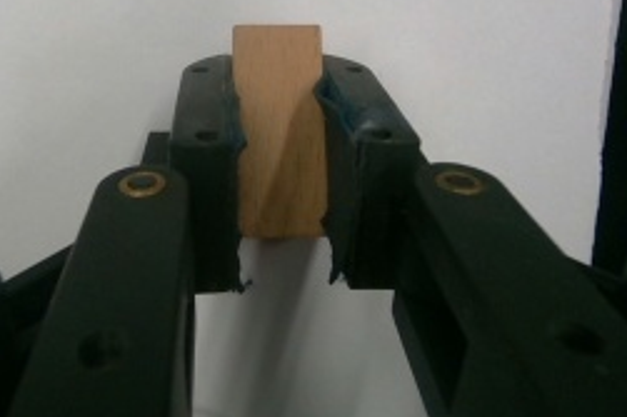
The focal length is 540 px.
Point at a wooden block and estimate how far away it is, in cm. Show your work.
Pixel: (276, 48)
Edge pixels: (276, 27), (283, 236)
Size in pixels = √((283 - 276)² + (236 - 27)²) = 209 px
Physical size ≈ 3.8 cm
Distance = focal length × physical size / size in pixels = 540 × 3.8 / 209 = 9.8 cm
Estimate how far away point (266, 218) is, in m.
0.10
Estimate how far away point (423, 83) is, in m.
0.12
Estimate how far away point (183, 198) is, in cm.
7.4
